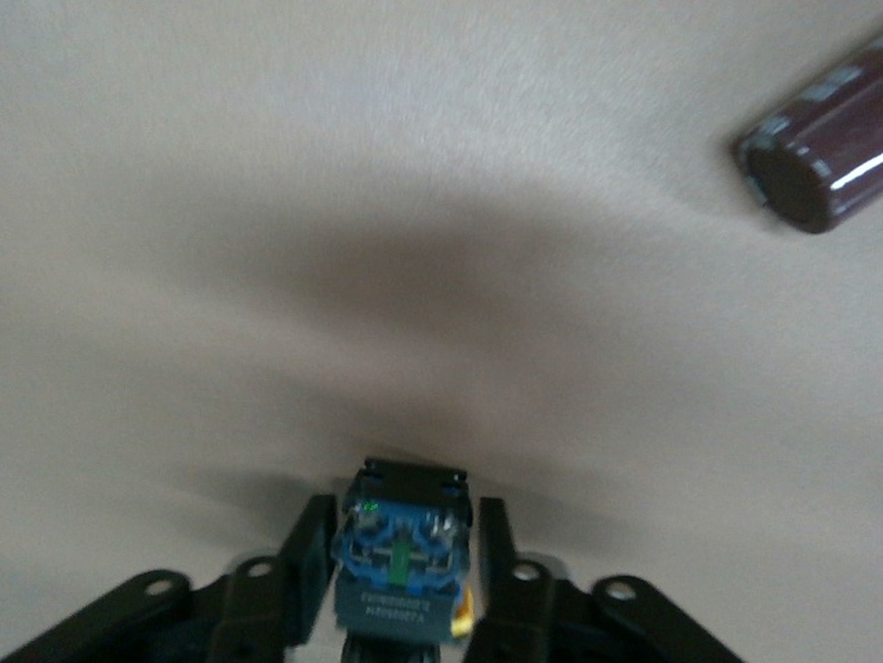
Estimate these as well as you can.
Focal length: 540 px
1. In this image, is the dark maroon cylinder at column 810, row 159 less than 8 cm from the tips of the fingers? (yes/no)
no
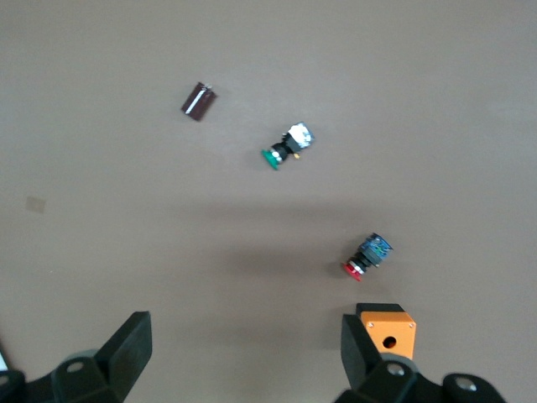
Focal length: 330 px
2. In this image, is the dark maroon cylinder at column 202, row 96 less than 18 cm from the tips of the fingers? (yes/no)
no
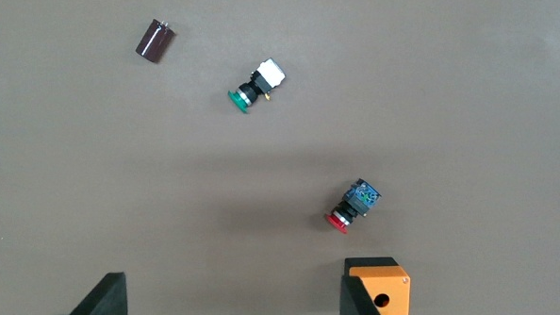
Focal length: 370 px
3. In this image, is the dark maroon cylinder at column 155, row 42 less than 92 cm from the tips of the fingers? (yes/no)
yes
